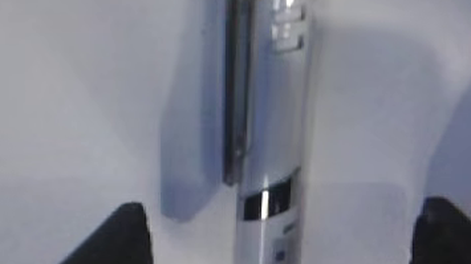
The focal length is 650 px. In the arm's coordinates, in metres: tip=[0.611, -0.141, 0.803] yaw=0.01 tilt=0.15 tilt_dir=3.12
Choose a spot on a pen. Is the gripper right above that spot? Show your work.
Pen: pixel (273, 189)
Going straight down, the gripper lands at: (275, 218)
Error right in the picture ≈ 0.000 m
Error up in the picture ≈ 0.008 m
Picture right, in the arm's axes = (cos(yaw), sin(yaw)) = (cos(0.01), sin(0.01)) = (1.000, 0.010)
Picture up, in the arm's axes = (-sin(yaw), cos(yaw)) = (-0.010, 1.000)
Move = error right × picture right + error up × picture up = 0.000 × (1.000, 0.010) + 0.008 × (-0.010, 1.000) = (0.000, 0.008) m
Goal = tip + move = (0.611, -0.141) + (0.000, 0.008) = (0.611, -0.133) m
Length of the move = √(0.000² + 0.008²) = 0.008 m
Lined up (within 0.02 m)? 0.008 < 0.02, so yes
